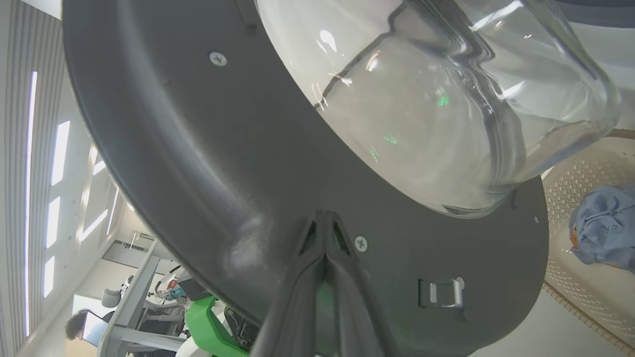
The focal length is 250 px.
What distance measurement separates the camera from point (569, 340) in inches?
14.09

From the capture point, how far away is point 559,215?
40.6 centimetres

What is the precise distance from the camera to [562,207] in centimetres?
40.0

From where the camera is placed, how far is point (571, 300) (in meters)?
0.38

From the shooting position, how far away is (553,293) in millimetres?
399

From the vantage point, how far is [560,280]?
0.40 meters

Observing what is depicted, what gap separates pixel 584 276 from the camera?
369mm

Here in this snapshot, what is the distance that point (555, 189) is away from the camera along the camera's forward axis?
38.8cm

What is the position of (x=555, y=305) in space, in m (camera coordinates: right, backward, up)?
(0.398, -0.391, -0.209)

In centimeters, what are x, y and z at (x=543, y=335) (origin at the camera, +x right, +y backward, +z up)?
(37.6, -38.9, -25.8)

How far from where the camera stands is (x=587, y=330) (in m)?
0.34

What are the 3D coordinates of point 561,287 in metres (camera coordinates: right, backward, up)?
(0.406, -0.392, -0.179)
